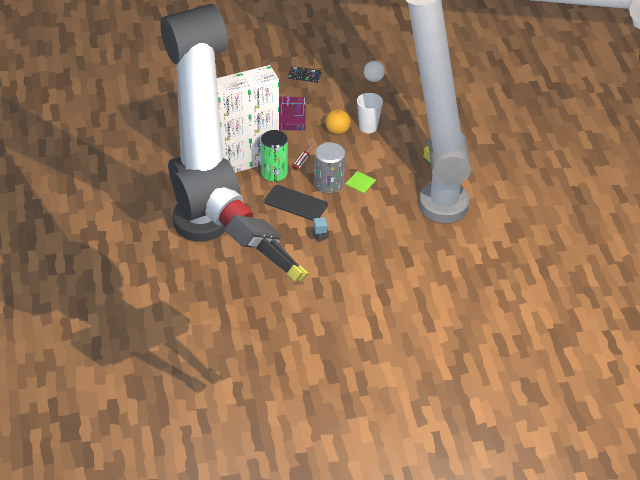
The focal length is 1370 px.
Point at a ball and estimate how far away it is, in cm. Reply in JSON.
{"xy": [374, 71], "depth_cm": 367.3}
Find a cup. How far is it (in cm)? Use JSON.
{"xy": [369, 111], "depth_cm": 350.2}
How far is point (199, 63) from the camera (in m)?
2.845
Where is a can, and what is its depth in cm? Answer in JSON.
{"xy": [329, 167], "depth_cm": 333.9}
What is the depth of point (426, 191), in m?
3.367
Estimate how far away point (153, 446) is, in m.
2.859
